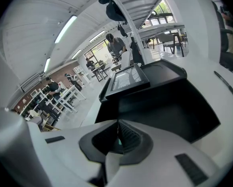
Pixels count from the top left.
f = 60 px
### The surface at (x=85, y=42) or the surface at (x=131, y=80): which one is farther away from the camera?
surface at (x=85, y=42)

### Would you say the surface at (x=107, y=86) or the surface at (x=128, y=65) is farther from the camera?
surface at (x=128, y=65)

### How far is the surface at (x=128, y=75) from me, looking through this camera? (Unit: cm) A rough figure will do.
19

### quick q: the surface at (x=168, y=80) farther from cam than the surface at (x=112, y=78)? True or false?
False

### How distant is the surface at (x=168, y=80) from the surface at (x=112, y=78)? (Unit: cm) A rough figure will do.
17

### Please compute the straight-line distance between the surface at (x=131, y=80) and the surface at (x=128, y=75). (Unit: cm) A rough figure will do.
4

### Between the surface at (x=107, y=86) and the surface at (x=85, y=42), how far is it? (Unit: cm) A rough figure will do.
475

